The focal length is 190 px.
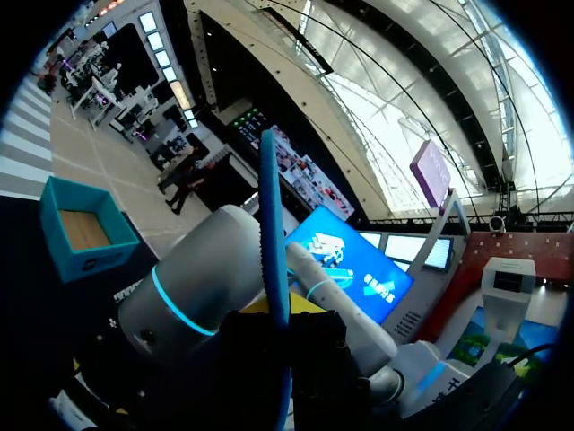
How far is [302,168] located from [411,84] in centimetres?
504.2

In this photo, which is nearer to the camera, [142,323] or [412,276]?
[142,323]

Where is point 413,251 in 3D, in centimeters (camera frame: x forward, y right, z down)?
(272.8, 222.0, 55.2)

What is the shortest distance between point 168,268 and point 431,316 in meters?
2.85

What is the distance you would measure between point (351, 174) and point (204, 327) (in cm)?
699.4

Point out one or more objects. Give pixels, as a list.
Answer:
- insole [273,224]

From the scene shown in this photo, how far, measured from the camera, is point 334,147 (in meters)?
6.59

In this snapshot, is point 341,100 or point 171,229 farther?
point 341,100

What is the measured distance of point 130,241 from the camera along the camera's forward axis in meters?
0.57

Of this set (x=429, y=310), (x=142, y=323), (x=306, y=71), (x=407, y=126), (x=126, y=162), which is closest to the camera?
(x=142, y=323)

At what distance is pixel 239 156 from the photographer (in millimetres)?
7472

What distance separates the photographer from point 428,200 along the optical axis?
1.68 meters

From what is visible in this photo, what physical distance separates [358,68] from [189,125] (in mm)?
6854

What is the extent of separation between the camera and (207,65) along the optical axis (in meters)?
5.50

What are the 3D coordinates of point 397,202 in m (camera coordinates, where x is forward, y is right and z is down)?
(5.258, 3.570, -0.557)

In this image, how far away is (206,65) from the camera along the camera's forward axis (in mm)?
5498

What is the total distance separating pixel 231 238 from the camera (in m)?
0.17

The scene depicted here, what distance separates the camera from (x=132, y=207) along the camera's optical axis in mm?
2458
